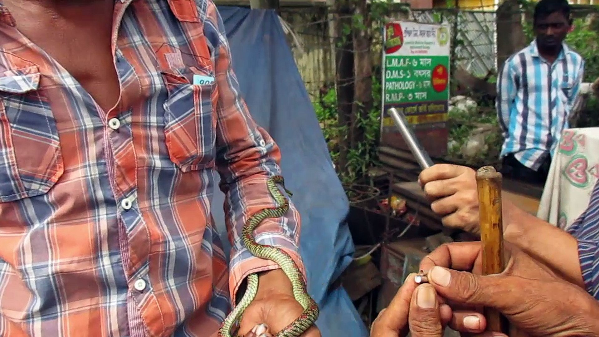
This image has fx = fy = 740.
Prompt: Any idea how wide the signboard near (417,83) is? In meters, please. Digits only.
Response: 0.38

Prompt: What is the maximum extent of the signboard near (417,83)? In meters, please. Digits only.
Response: 0.78

